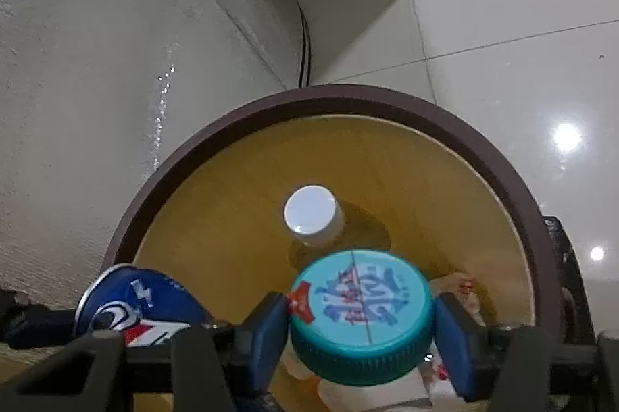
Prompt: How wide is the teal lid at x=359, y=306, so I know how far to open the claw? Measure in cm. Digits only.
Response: 3.7

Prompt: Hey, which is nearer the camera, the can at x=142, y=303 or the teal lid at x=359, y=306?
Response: teal lid

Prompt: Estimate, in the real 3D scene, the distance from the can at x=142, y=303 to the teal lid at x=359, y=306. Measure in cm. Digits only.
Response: 10.5

